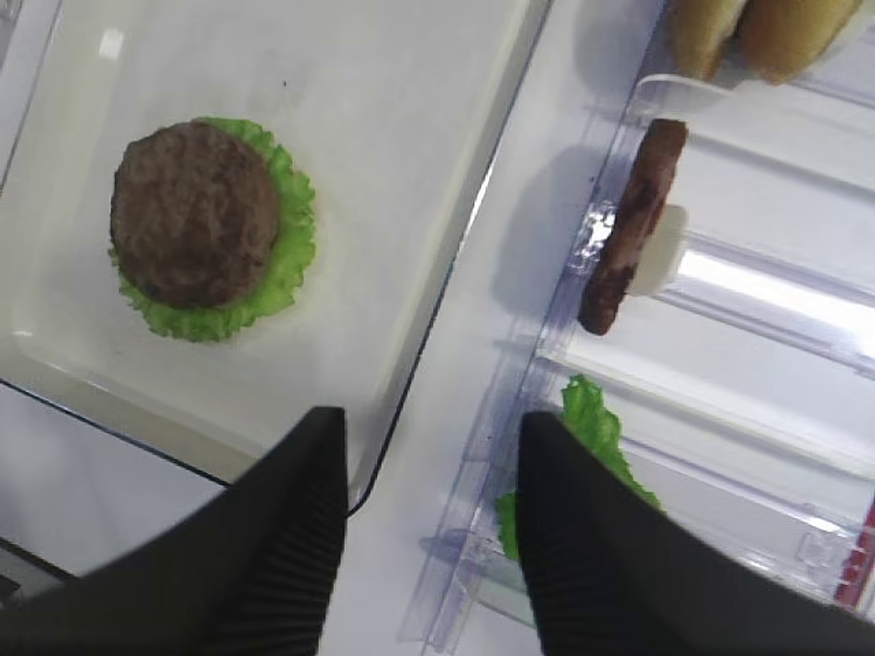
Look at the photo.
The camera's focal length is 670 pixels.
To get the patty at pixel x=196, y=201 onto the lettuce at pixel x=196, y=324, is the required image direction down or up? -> Down
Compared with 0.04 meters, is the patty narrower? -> No
